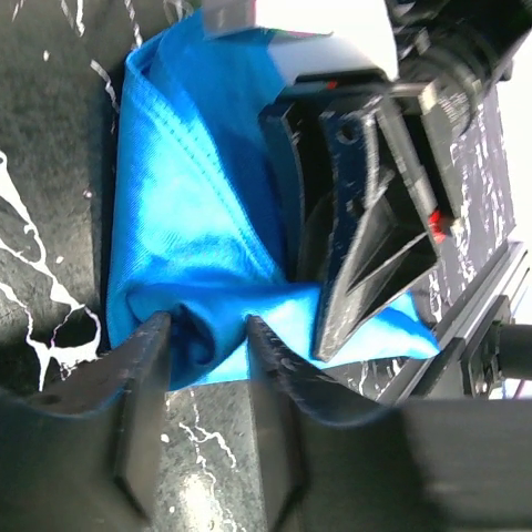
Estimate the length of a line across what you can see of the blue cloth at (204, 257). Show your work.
Real span ≈ 14.4 cm
Edge pixels: (165, 31), (226, 380)
Span in pixels = √((226 - 165)² + (380 - 31)²) = 354 px
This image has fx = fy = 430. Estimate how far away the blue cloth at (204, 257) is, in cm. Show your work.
Depth = focal length · real span / span in pixels = 430 · 14.4 / 354 = 17.5 cm
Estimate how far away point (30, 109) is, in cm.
14.3
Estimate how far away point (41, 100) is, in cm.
14.6
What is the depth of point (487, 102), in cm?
57.7
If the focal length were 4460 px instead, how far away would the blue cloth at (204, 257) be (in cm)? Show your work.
Depth = focal length · real span / span in pixels = 4460 · 14.4 / 354 = 181.4 cm
